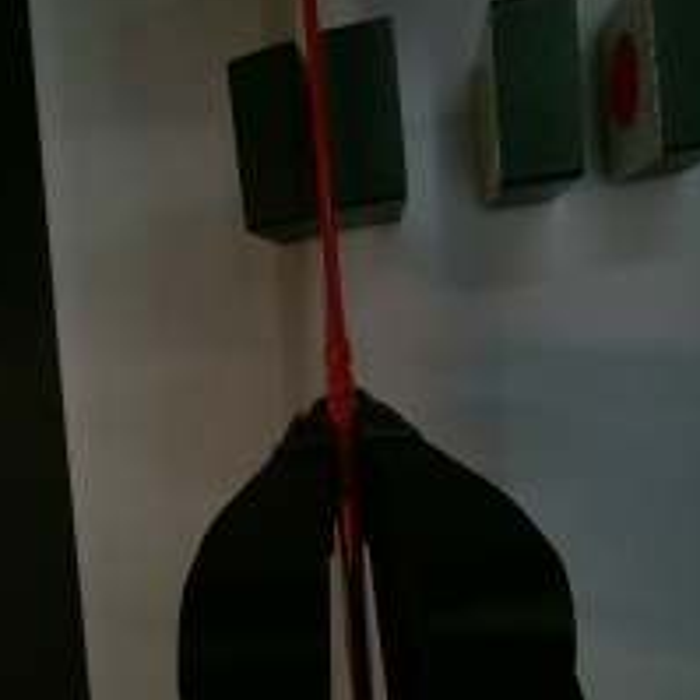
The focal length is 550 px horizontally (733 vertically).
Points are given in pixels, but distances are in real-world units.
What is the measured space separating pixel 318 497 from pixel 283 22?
0.148 m

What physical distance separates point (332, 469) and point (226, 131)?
0.418 feet

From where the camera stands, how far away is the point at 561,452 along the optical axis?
18.3 cm

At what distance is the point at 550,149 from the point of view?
14.3cm

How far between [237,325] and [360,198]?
69 millimetres

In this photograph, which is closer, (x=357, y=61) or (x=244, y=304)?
(x=357, y=61)

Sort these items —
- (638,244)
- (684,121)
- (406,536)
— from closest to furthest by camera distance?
(406,536) → (684,121) → (638,244)

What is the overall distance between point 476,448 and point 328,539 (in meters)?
0.116

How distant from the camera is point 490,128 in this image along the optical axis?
0.155m

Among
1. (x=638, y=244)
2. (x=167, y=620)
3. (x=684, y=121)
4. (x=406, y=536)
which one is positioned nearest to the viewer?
(x=406, y=536)

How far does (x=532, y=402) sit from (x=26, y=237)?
0.196 m

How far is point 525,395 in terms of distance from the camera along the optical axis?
0.184m

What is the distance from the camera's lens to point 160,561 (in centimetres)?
20.4

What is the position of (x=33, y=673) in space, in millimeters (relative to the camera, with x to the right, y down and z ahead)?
(-130, 100, 215)

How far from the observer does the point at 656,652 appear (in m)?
0.182

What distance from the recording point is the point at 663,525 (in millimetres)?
179

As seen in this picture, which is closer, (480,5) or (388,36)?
(388,36)

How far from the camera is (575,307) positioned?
18.1cm

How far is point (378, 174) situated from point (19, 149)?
6.06 inches

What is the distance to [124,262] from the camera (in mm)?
204

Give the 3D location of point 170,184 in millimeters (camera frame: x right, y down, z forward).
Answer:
(-66, -46, 201)

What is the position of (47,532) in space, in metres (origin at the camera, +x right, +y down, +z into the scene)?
(-0.122, 0.055, 0.212)

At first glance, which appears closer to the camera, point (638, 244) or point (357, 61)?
point (357, 61)
